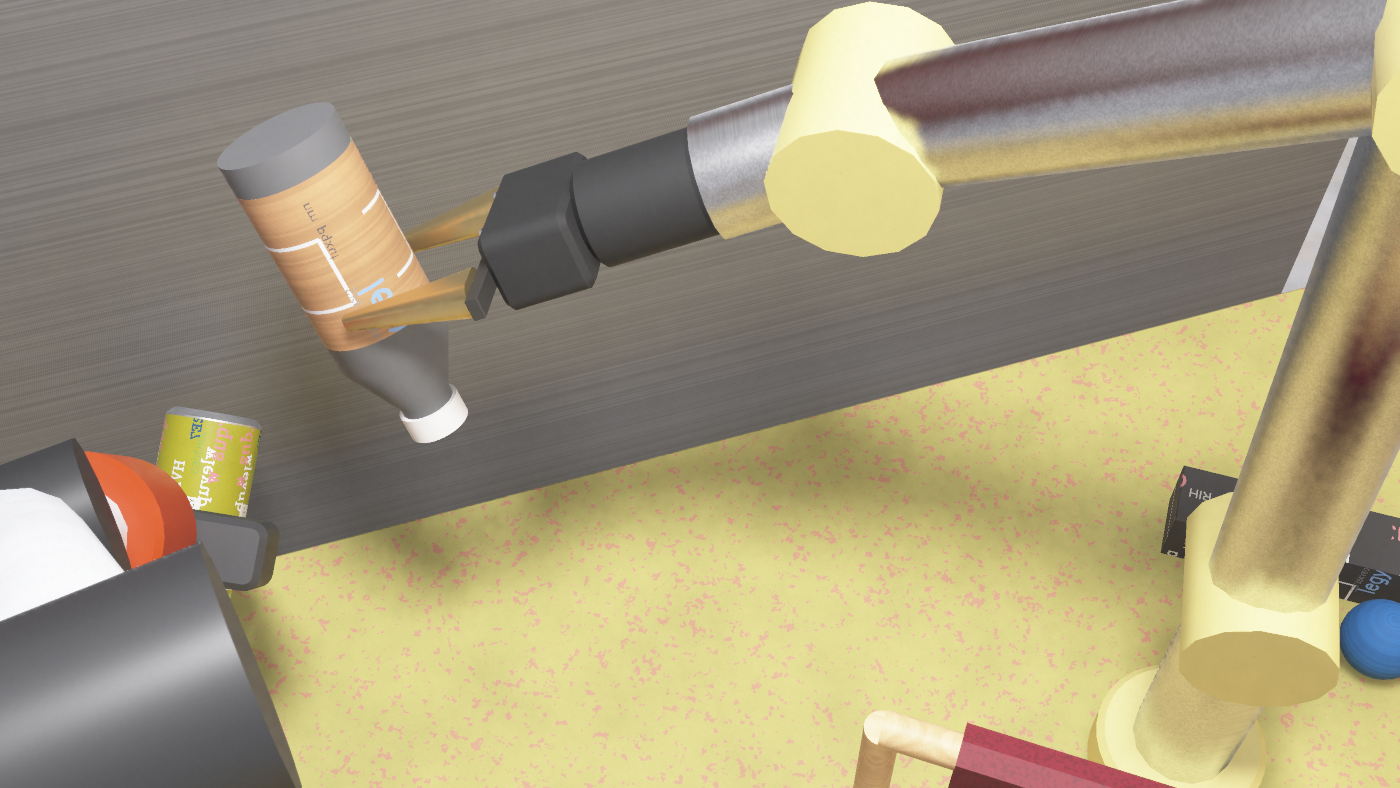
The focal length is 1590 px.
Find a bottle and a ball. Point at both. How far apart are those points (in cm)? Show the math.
Bottle: at (343, 258), depth ≈ 69.2 cm
Ball: at (1372, 638), depth ≈ 92.0 cm
Offset in the image plane ≈ 58.0 cm
Depth offset = 92.0 − 69.2 = 22.8 cm
Straight-line distance = √(offset in the image plane² + depth offset²) = √(58.0² + 22.8²) = 62.3 cm
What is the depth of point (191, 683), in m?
0.31
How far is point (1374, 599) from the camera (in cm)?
94.1
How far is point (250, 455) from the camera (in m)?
0.89
